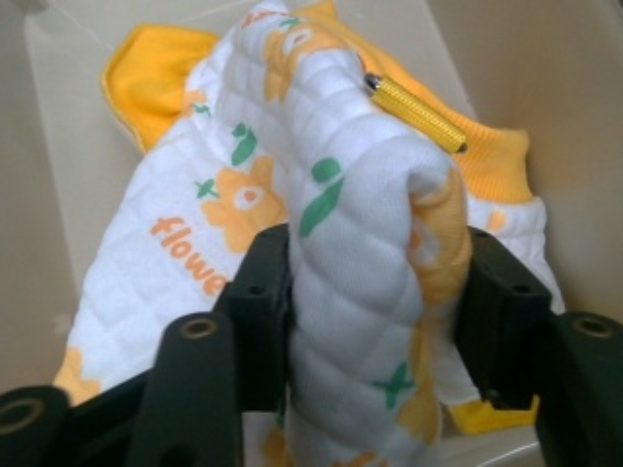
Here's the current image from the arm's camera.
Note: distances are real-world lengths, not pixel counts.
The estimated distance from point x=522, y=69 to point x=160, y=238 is 5.0 inches.
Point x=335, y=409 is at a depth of 2.7 inches.
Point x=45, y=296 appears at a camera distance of 5.8 inches.
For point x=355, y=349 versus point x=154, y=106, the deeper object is point x=154, y=106.
